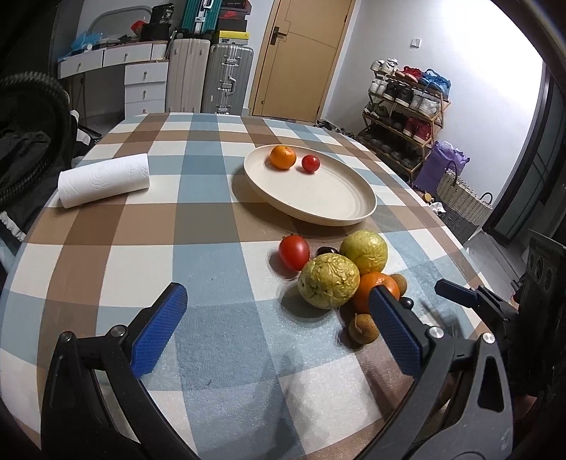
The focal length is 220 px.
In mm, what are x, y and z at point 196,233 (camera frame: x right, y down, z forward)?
(-88, 13, 226)

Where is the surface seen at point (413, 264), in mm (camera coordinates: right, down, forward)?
(199, 63, 270)

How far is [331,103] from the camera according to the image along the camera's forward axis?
2800 millimetres

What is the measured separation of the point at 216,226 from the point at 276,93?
270.7 centimetres

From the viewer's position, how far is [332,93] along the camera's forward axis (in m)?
2.716

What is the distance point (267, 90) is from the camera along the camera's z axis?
2.333m

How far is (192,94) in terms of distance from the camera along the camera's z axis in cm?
144.6

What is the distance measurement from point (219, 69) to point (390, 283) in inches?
73.50

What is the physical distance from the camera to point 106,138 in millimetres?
356

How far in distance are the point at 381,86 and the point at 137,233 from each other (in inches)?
88.18

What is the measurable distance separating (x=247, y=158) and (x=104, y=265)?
25.1 cm

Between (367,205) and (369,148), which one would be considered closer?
(367,205)

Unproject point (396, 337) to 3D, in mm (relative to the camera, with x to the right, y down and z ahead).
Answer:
(50, 48, 71)

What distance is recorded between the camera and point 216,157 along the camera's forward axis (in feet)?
1.213

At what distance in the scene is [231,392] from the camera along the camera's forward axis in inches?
4.61

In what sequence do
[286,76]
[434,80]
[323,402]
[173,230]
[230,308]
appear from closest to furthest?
[323,402]
[230,308]
[173,230]
[434,80]
[286,76]

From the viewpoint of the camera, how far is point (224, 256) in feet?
0.698

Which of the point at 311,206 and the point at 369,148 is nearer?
the point at 311,206

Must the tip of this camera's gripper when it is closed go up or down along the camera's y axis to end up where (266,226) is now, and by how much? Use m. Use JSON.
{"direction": "up", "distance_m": 0.029}

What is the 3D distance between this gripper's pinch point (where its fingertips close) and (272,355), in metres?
0.072

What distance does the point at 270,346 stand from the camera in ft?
0.504

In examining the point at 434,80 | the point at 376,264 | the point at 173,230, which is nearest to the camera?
the point at 376,264

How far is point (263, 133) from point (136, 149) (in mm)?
312

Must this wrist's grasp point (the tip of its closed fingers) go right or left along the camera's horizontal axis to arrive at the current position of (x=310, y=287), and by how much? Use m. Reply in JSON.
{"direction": "right", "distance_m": 0.027}

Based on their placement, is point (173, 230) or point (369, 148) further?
point (369, 148)

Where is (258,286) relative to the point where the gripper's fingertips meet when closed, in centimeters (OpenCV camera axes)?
(-1.7, 2.5, 6.6)

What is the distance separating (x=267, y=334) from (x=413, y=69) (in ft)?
7.370
